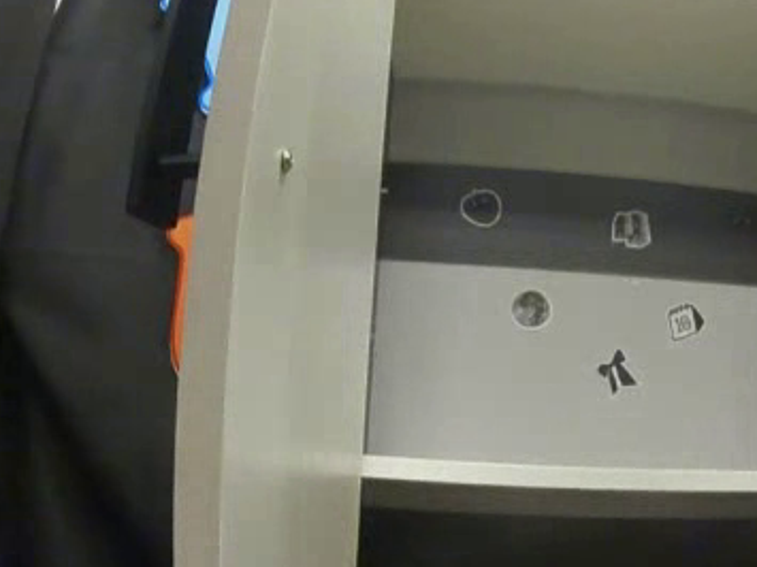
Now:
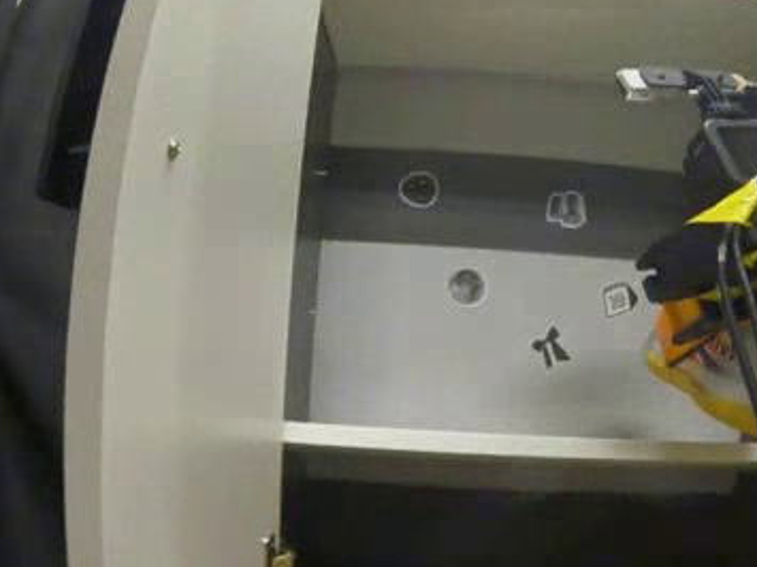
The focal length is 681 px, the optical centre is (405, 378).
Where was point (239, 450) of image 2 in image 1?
[331, 488]
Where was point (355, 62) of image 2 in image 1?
[414, 75]
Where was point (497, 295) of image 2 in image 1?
[562, 318]
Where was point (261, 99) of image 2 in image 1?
[350, 109]
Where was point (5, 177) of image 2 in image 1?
[44, 192]
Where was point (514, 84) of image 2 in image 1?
[577, 99]
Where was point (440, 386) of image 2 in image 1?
[506, 411]
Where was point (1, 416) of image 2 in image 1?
[42, 439]
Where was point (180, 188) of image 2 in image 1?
[292, 200]
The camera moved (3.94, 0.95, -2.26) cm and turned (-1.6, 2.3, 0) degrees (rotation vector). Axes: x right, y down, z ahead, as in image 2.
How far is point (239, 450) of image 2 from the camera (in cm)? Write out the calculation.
In image 1: (331, 488)
Lens distortion: too large to triangulate
Estimated depth ≈ 36.5 cm
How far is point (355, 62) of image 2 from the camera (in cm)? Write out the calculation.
In image 1: (414, 75)
Lens distortion: too large to triangulate
Estimated depth ≈ 69.8 cm
